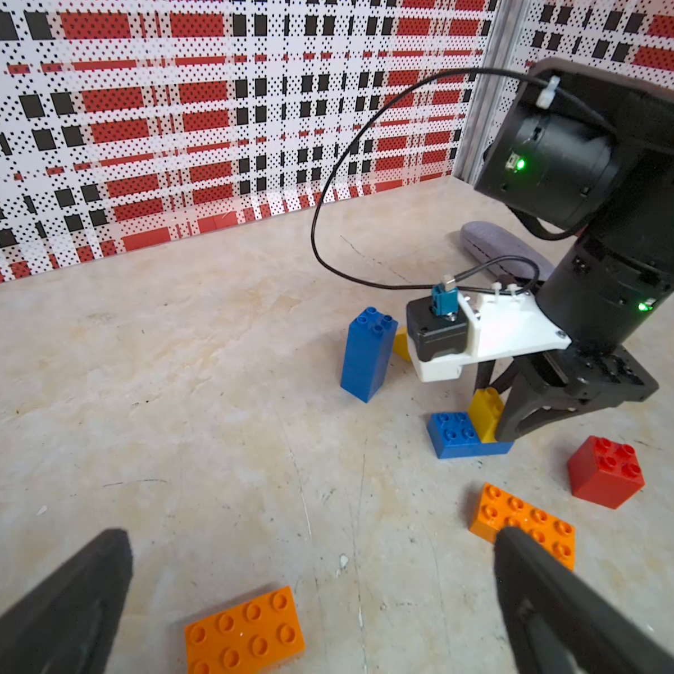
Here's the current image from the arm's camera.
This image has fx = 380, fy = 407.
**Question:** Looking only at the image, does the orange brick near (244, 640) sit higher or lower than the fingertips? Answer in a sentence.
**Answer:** In the image, the orange brick near (244, 640) appears lower than the fingertips.

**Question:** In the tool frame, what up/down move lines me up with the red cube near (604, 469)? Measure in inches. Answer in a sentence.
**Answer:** The TCP, moving up or down in the gripper frame to center on the red cube near (604, 469), needs to go 4.9 in down.

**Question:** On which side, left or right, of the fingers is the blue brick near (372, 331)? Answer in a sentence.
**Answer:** Relative to the gripper, the blue brick near (372, 331) is on the right.

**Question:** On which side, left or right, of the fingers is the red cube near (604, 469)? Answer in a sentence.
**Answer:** Relative to the gripper, the red cube near (604, 469) is on the right.

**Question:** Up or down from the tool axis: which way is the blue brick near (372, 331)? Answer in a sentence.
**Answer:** In the end effector's frame, the vertical direction toward the blue brick near (372, 331) is down.

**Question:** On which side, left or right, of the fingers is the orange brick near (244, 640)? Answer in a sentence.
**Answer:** Relative to the gripper, the orange brick near (244, 640) is on the left.

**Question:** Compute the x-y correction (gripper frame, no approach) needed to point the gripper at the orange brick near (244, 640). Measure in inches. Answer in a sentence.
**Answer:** Aligning the claw with the orange brick near (244, 640) in the gripper frame takes 1.4 in to the left and 6.0 in down.

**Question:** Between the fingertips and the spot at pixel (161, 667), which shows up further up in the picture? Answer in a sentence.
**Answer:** The fingertips are further up in the picture.

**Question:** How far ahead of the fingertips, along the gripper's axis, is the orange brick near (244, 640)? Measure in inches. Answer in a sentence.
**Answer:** Along the gripper's pointing direction, the orange brick near (244, 640) lies ahead of the fingertips by 2.2 in.

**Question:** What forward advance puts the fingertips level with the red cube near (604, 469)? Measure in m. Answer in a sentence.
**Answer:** Counting only the direction the gripper points, the red cube near (604, 469) is ahead of the jaw tips by 0.147 m.

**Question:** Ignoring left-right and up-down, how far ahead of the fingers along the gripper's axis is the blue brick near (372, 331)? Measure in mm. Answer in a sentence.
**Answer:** Depth-wise, along the approach, the blue brick near (372, 331) lies in front of the fingers by 222 mm.

